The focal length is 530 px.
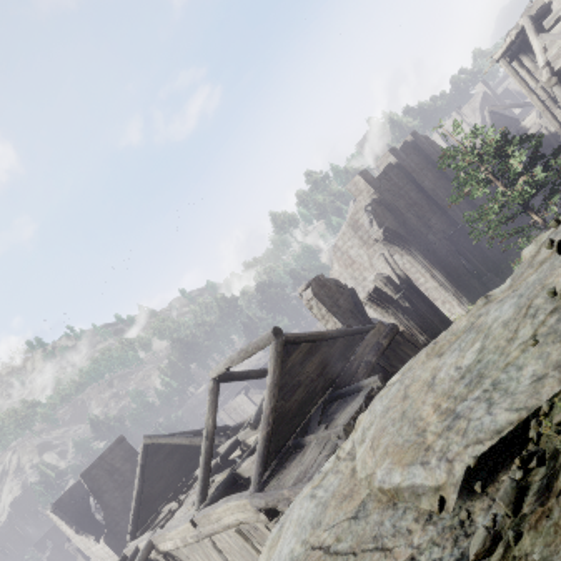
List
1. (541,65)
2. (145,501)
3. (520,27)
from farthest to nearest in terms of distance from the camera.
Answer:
1. (520,27)
2. (541,65)
3. (145,501)

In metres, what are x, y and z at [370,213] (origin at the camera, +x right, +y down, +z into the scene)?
(5.37, -3.72, 33.93)

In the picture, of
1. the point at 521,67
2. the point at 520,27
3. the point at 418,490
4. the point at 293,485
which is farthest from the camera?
the point at 521,67

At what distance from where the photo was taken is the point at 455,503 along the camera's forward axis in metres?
2.98

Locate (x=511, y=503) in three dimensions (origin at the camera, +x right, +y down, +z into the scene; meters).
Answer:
(0.99, 0.97, 2.24)

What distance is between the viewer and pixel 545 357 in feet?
10.6

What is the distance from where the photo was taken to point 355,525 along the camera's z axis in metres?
3.46

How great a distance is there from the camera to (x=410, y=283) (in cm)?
3113

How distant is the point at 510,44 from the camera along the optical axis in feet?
107

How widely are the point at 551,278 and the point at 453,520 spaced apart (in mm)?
2128

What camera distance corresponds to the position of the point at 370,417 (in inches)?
194

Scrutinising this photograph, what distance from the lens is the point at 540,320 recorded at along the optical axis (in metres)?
3.68

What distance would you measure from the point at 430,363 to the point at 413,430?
1090 millimetres

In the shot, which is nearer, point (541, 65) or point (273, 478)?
point (273, 478)

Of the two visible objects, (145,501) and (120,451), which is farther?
(120,451)

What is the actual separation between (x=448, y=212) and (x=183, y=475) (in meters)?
25.7

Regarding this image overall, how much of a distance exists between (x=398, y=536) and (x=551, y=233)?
337 cm

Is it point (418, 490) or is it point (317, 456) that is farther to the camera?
point (317, 456)

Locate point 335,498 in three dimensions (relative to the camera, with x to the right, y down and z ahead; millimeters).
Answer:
(445, 1790, 4144)

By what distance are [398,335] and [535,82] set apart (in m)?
22.2

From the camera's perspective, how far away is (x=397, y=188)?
38237mm

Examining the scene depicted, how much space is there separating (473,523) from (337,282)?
910 inches

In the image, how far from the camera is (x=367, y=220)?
111ft
